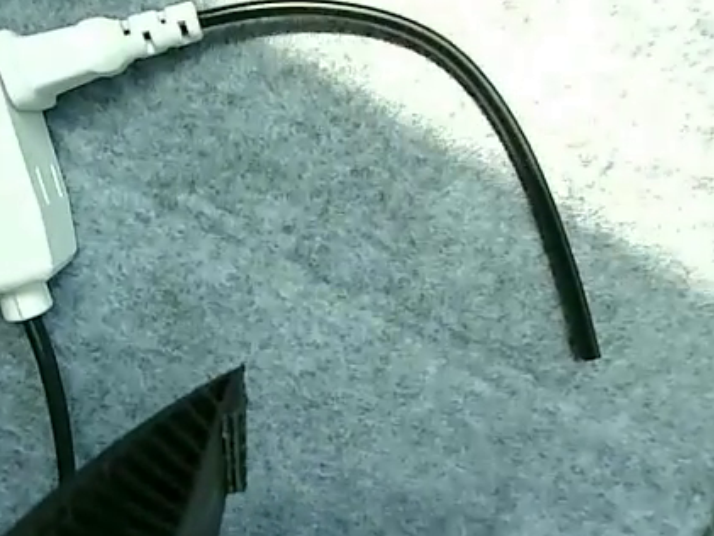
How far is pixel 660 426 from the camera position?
0.183 meters

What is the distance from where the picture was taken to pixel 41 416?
0.576ft

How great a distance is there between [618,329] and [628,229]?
0.074 ft

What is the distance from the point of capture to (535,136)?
0.166 m

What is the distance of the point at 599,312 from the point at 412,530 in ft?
0.222

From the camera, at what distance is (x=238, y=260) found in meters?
0.169

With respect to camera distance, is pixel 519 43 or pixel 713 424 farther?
pixel 713 424

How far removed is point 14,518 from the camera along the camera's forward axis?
0.182m

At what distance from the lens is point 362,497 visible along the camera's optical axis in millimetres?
184

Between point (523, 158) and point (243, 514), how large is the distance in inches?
4.15

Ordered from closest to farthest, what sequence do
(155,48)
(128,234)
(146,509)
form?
(146,509), (155,48), (128,234)

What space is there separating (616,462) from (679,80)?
0.086 meters

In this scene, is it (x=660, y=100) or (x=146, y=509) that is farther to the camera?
(x=660, y=100)

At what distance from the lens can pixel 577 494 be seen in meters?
0.186

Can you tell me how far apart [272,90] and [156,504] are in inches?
3.70

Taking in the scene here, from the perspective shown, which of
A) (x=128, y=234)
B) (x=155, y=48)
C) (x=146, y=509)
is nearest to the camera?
(x=146, y=509)

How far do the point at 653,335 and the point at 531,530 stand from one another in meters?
0.055

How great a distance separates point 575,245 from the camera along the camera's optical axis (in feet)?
0.565

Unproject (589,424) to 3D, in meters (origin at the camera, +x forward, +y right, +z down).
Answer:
(0.182, 0.053, 0.036)

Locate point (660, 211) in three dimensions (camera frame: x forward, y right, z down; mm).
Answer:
(171, 65, -12)

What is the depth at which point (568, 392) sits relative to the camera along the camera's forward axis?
0.590 feet

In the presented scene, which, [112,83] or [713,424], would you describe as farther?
[713,424]

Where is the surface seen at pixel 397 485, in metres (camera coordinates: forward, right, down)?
(0.183, 0.010, 0.052)
